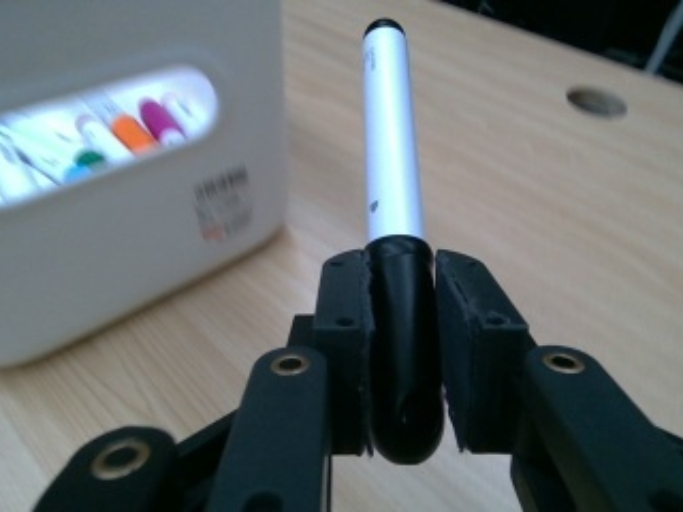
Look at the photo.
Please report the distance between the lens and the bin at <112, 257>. ~0.184 meters
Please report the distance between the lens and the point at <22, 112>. ~0.133 meters
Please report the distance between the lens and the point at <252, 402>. ~0.062 meters
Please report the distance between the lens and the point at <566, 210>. ~0.284 meters
